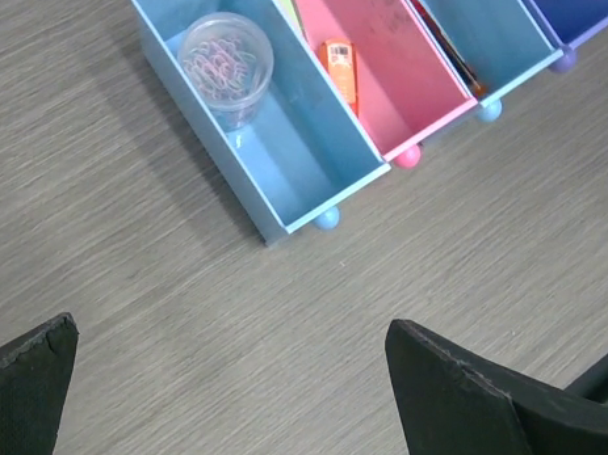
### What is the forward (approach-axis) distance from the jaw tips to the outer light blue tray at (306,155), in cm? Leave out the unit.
21.8

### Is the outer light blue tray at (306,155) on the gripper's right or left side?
right

